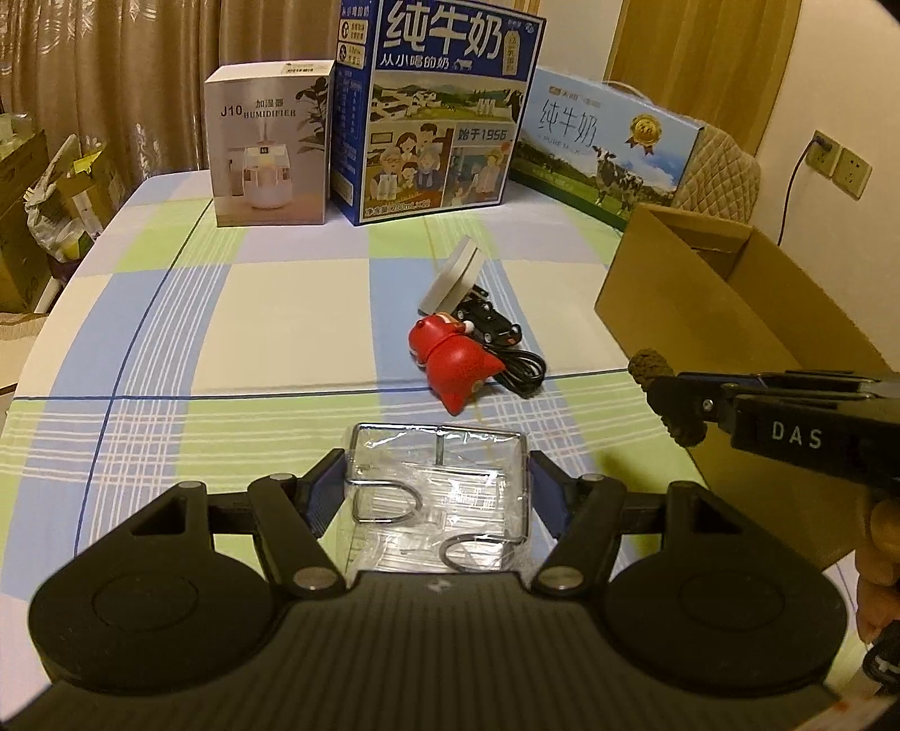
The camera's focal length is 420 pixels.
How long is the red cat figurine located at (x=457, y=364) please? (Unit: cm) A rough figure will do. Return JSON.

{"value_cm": 7}

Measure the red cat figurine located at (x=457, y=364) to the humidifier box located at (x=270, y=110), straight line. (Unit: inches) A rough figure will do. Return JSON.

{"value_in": 13}

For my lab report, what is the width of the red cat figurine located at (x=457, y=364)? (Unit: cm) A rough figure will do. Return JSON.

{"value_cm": 4}

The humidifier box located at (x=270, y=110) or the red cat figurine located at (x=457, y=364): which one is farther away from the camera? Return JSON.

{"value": "humidifier box"}

